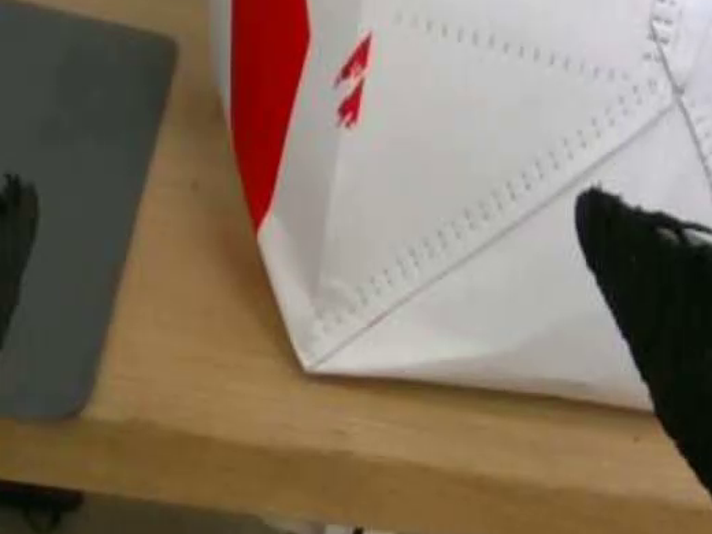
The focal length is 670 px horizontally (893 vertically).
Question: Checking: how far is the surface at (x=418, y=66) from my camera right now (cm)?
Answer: That's 21.2cm.

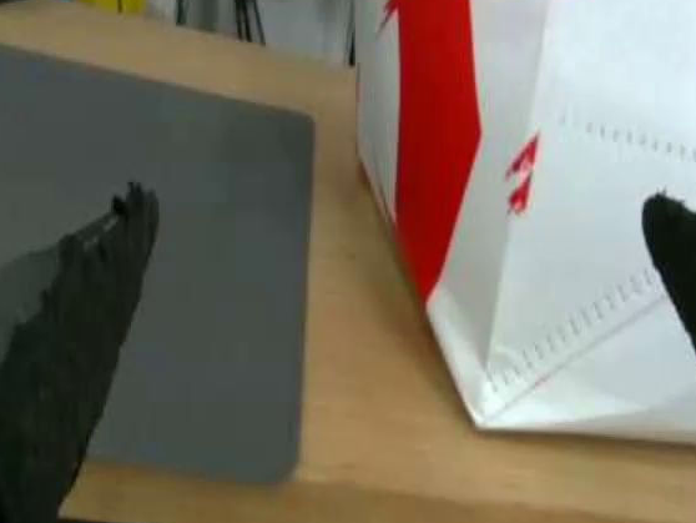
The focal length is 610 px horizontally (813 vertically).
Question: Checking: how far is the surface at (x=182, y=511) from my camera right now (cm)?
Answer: That's 20.3cm.

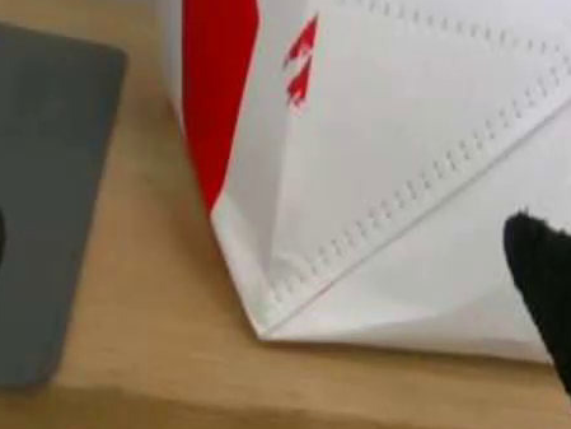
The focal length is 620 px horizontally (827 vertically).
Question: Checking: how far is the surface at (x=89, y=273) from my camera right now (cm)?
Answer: That's 24.0cm.

